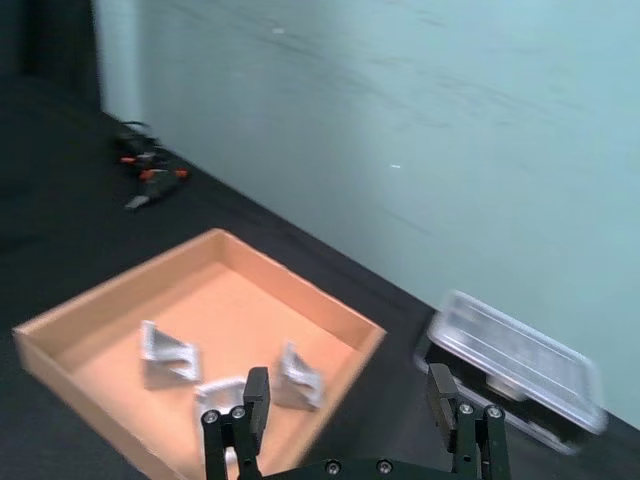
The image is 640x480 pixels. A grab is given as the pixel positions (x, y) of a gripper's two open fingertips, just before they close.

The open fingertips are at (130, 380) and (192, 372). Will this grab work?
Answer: No

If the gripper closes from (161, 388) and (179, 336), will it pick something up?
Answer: Yes

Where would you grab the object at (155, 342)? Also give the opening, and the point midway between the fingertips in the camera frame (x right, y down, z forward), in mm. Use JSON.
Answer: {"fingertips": [[119, 359], [199, 356]], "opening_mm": 60, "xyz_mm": [-126, 93, 313]}

